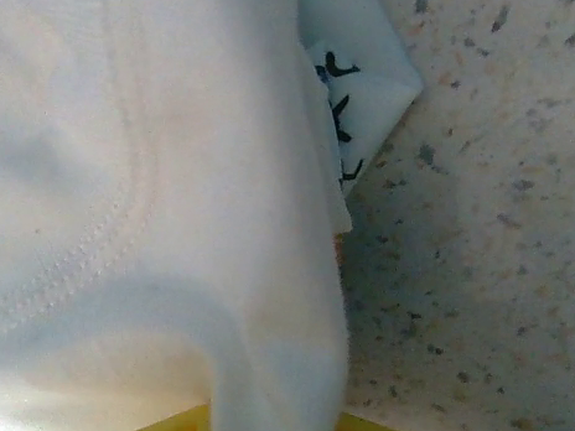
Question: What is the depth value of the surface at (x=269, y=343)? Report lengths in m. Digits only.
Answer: 0.086

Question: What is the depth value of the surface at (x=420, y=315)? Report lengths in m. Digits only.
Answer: 0.106

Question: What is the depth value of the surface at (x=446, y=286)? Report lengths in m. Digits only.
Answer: 0.103

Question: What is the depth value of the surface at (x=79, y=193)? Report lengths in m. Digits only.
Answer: 0.128

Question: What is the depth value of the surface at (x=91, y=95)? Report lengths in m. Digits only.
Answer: 0.130

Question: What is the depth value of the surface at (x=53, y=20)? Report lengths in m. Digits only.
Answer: 0.138

